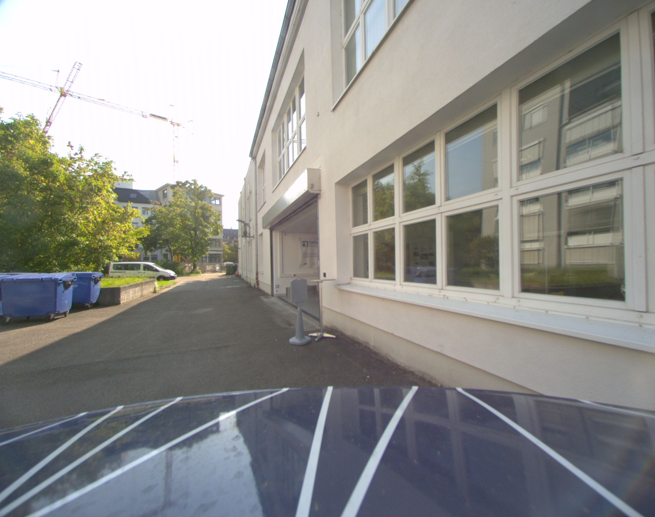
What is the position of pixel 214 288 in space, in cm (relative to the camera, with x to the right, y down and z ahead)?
(-785, 212, 1753)

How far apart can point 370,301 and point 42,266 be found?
14.9m

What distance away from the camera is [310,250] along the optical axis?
12.5 m

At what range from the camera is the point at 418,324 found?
115 inches

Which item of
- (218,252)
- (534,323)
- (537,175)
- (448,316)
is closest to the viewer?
(534,323)

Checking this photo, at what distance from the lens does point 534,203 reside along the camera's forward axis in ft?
6.89

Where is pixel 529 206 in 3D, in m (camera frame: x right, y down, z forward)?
(1.71, -0.44, 2.11)

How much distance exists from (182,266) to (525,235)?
4280 centimetres

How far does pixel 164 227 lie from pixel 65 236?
3595cm

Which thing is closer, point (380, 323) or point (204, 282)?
point (380, 323)

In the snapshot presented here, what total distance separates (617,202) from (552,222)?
7.50m

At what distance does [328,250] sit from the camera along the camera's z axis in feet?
17.8

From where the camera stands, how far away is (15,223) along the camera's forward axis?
9879 mm

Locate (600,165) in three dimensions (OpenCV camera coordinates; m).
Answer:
(3.80, -1.29, 3.46)

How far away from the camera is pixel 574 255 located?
699cm

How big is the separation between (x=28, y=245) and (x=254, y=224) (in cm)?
1011

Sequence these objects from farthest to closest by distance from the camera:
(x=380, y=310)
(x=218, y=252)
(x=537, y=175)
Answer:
(x=218, y=252) → (x=537, y=175) → (x=380, y=310)

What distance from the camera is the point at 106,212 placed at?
45.3ft

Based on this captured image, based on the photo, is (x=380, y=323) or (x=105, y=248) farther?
(x=105, y=248)

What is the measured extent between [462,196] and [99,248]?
676 inches

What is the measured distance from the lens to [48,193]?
10591mm

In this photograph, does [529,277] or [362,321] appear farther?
[362,321]

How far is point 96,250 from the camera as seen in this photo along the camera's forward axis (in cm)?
1351
